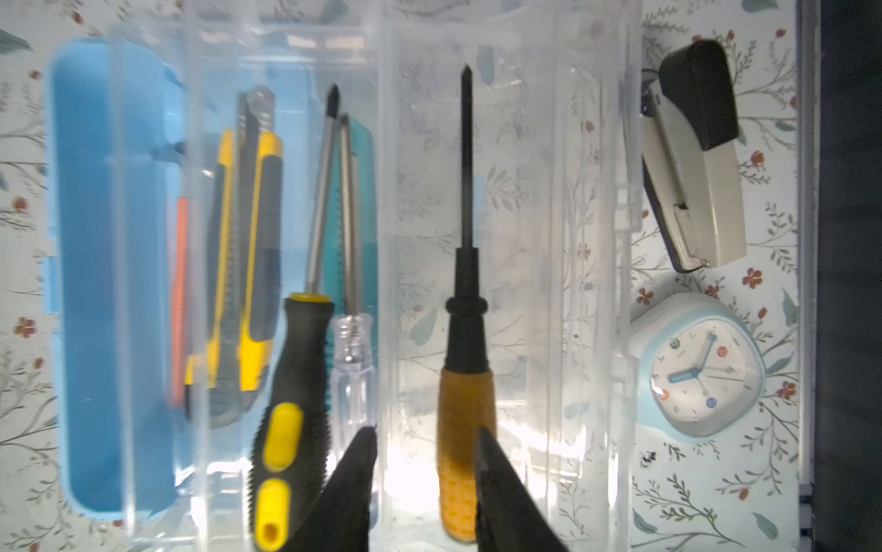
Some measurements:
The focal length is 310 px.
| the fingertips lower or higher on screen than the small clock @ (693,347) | lower |
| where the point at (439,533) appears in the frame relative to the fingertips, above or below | below |
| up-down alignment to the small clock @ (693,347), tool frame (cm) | down: 6.9 |
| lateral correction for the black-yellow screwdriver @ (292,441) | left |
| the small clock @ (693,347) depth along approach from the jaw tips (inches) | 4.8 |
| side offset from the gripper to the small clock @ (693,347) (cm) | right: 20.7 |
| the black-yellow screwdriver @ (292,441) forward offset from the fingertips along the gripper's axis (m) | 0.007 |
